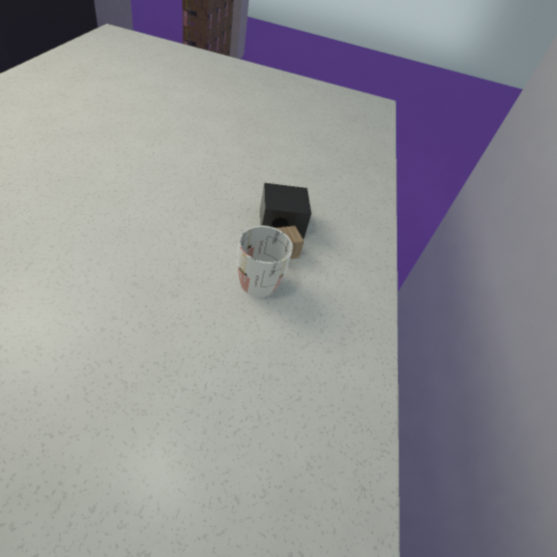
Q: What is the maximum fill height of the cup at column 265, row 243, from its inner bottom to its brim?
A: 3.0 inches.
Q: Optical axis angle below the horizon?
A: 47°.
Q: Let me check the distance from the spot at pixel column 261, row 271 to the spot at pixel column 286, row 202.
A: 6.8 inches.
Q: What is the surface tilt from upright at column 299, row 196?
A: 90°.
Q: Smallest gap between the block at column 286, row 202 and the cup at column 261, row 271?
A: 2.9 inches.
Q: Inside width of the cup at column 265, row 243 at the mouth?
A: 2.7 inches.
